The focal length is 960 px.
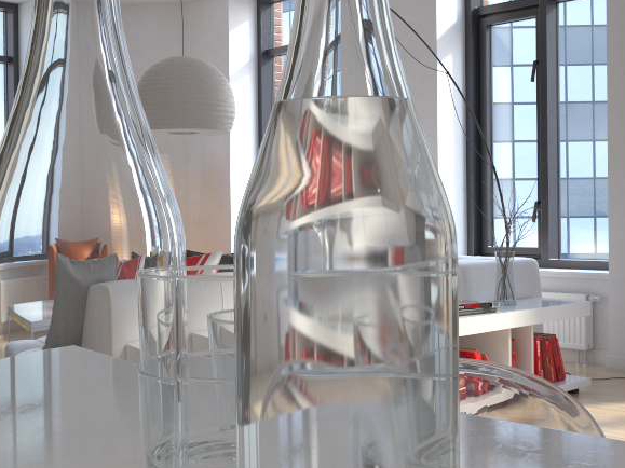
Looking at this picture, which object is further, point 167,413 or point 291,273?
point 167,413

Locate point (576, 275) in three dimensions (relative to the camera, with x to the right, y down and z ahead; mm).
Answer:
(1701, 267, 6236)

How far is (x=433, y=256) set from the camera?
0.26 meters

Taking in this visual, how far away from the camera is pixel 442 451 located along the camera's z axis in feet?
0.86

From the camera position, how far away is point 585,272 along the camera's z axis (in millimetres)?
6181

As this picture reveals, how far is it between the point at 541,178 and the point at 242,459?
6.65 metres

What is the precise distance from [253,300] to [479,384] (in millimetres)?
722

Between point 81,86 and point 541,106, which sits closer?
point 81,86

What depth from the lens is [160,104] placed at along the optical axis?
5.13m

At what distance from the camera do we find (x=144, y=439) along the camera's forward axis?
0.27 m

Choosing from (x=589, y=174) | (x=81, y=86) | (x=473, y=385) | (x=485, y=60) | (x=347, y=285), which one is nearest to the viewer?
(x=347, y=285)

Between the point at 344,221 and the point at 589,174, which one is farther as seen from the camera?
the point at 589,174

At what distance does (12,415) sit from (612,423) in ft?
15.0

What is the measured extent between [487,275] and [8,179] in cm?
508

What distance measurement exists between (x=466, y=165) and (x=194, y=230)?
9.48 feet

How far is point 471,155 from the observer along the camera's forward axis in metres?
7.11

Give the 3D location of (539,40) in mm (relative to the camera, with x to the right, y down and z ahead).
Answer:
(1572, -1346, 6691)

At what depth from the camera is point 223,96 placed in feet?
17.3

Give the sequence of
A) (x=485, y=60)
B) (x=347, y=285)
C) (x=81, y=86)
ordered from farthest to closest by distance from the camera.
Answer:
(x=485, y=60), (x=81, y=86), (x=347, y=285)

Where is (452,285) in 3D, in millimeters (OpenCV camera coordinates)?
(39, 14, 267)

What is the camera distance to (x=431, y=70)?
6.93m

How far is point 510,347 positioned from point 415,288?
185 inches

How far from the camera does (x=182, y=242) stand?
293 mm
